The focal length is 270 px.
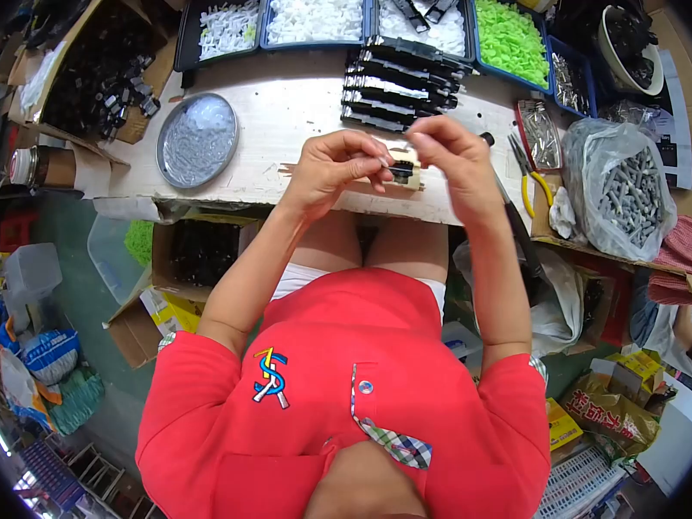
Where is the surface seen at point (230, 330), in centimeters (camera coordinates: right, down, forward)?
(-13.9, 8.6, 29.2)

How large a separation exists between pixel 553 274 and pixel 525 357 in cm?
33.2

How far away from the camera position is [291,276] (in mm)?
456

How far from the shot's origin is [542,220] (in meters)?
0.338

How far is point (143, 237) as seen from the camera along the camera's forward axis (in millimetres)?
928

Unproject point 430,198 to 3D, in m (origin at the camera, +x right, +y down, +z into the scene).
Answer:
(0.114, -0.081, 0.340)

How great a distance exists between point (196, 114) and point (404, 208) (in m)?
0.329

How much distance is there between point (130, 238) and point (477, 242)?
1.344 meters

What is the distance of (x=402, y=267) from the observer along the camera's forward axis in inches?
18.80

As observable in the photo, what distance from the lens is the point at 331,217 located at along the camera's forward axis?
48.0 cm

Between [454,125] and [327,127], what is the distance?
0.604 ft

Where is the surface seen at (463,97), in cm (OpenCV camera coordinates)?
(17.7, -23.8, 31.5)

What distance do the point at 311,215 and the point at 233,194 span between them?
14.6 cm

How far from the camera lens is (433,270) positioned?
47.0cm

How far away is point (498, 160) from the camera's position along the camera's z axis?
1.082ft

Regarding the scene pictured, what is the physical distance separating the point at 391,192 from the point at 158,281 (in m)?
0.710

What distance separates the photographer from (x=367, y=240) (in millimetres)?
552

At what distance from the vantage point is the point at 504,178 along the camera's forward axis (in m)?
0.334
